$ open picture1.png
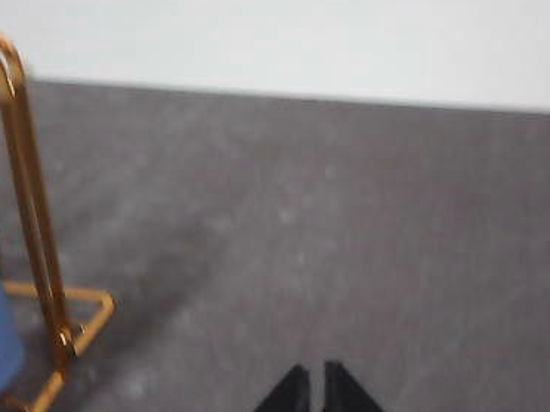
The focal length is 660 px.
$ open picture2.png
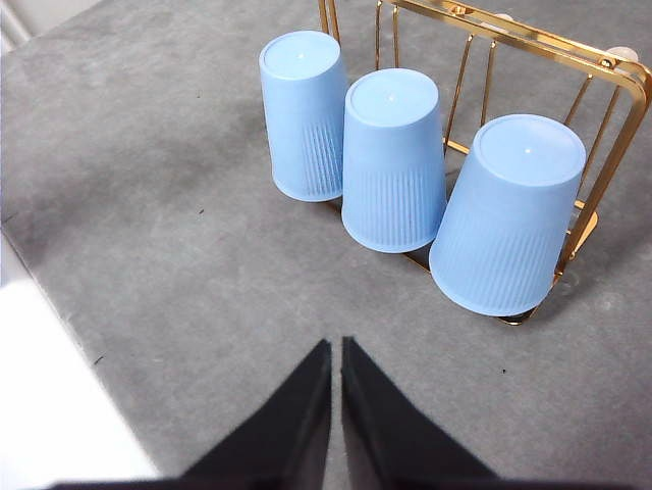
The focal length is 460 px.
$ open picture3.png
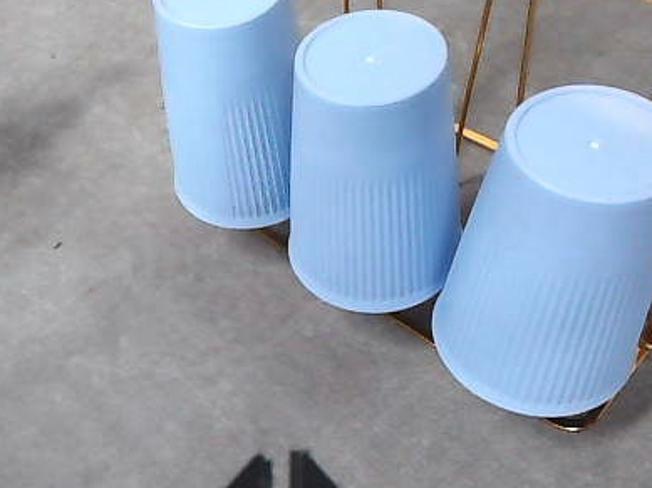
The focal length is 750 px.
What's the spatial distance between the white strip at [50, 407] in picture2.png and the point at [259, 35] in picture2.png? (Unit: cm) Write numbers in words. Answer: forty-eight centimetres
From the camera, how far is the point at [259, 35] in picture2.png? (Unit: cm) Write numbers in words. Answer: sixty centimetres
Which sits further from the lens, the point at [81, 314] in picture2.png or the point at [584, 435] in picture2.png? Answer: the point at [81, 314] in picture2.png
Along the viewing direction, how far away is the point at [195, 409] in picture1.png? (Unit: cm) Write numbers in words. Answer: thirty-two centimetres
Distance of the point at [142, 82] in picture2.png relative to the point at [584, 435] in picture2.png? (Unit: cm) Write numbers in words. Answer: fifty-nine centimetres
